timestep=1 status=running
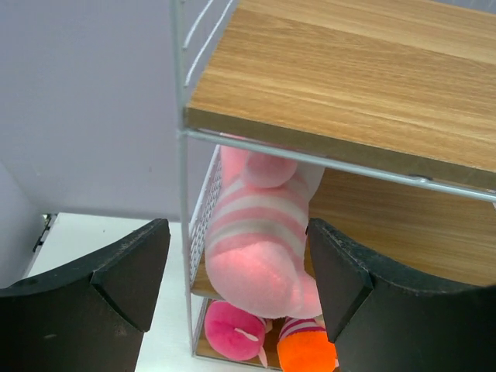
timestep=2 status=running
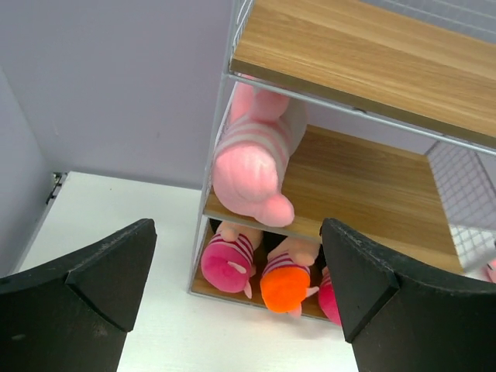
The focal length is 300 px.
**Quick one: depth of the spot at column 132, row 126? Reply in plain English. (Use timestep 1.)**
Along the camera's viewing axis, the spot at column 132, row 126 is 38.8 centimetres out.

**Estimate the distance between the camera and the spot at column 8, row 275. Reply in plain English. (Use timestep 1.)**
Relative to the camera, the spot at column 8, row 275 sits at a depth of 45.9 centimetres.

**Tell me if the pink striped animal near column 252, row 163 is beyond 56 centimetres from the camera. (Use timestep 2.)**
No

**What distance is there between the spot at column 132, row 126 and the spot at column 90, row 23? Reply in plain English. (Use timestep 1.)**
Straight-line distance, the spot at column 132, row 126 to the spot at column 90, row 23: 12.7 centimetres.

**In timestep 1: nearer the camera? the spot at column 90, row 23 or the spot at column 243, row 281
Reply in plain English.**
Between the spot at column 90, row 23 and the spot at column 243, row 281, the one that comes first in depth is the spot at column 243, row 281.

